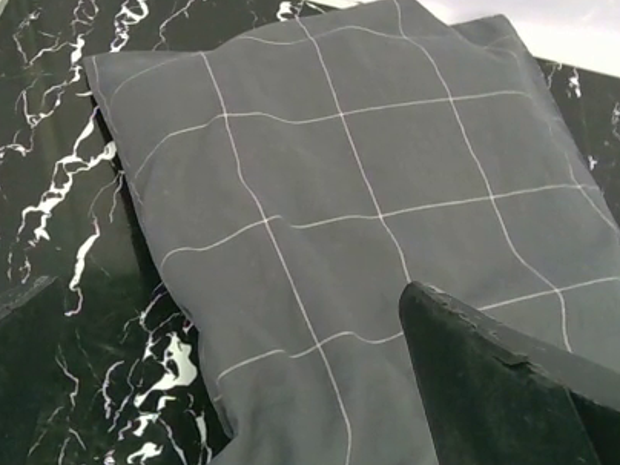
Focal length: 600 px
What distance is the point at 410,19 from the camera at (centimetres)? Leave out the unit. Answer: 55.8
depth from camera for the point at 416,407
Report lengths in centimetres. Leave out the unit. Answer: 34.7
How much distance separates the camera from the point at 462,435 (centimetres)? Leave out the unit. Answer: 11.7
